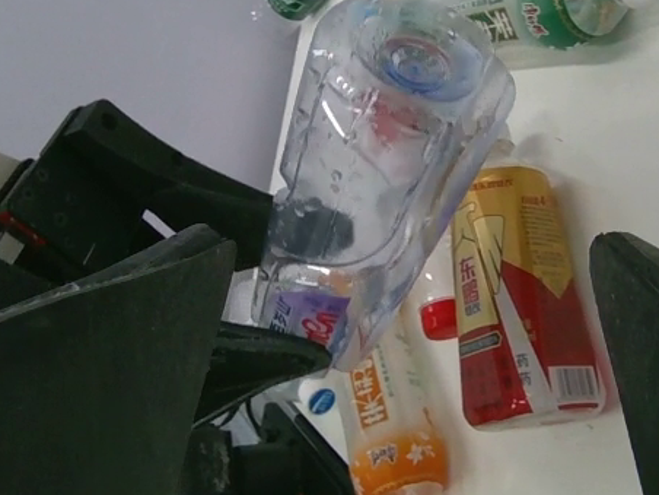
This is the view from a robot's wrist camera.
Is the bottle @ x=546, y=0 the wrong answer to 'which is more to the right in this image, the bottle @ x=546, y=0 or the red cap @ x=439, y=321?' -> no
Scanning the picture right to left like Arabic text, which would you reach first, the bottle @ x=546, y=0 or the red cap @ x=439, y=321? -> the bottle
